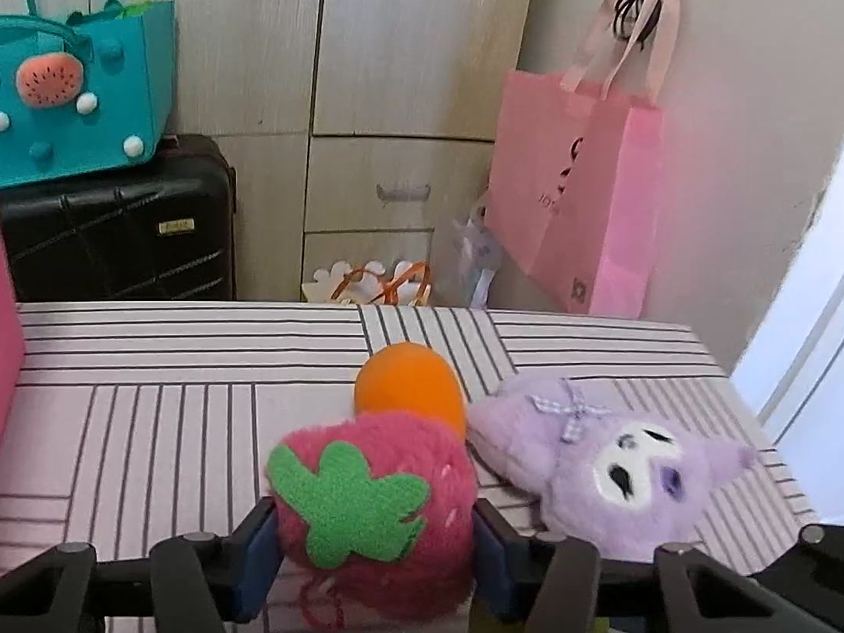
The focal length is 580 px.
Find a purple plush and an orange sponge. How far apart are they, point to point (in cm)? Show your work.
Purple plush: pixel (618, 471), depth ≈ 19.1 cm
Orange sponge: pixel (409, 382), depth ≈ 21.5 cm
Difference in the image plane ≈ 8.0 cm
Depth difference = 21.5 − 19.1 = 2.4 cm
Straight-line distance = √(difference in the image plane² + depth difference²) = √(8.0² + 2.4²) = 8.4 cm
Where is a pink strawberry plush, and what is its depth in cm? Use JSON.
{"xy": [370, 510], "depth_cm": 13.7}
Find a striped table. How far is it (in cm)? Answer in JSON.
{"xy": [177, 378], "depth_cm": 24.4}
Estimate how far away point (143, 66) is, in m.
0.580
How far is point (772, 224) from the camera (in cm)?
42.2
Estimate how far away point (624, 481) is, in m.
0.188
